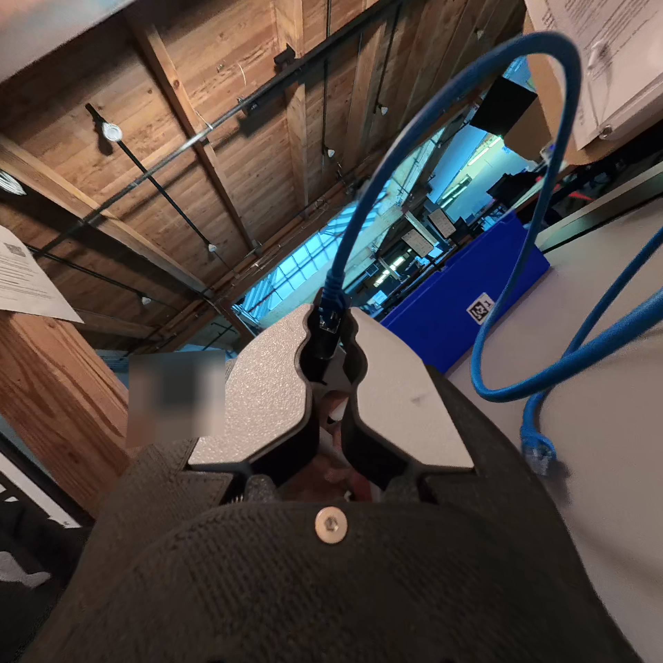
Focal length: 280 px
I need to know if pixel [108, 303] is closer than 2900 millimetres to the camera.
no

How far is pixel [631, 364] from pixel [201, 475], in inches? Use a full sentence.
The actual distance between pixel [631, 364] and pixel [201, 475] is close to 9.4 inches.

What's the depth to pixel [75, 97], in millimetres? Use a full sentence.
The camera is separated from pixel [75, 97] by 2025 millimetres.

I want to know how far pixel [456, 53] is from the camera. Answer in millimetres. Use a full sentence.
The distance between the lens and pixel [456, 53] is 4978 millimetres.

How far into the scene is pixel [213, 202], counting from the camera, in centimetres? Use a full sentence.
From where the picture was taken, pixel [213, 202] is about 387.2 centimetres away.

